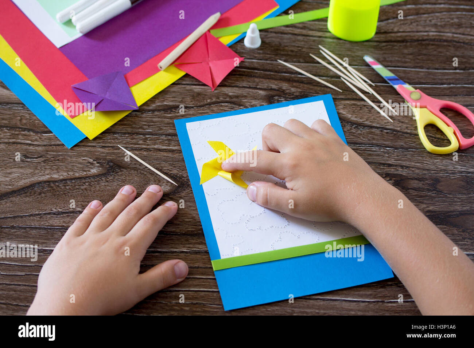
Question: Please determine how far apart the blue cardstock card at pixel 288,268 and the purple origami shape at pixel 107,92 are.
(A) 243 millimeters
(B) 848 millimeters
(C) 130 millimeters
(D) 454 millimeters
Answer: A

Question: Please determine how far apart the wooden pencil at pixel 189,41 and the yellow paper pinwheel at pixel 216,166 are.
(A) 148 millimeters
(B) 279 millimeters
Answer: A

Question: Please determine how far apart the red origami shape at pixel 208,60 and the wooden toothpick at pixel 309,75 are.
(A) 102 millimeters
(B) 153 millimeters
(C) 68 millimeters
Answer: A

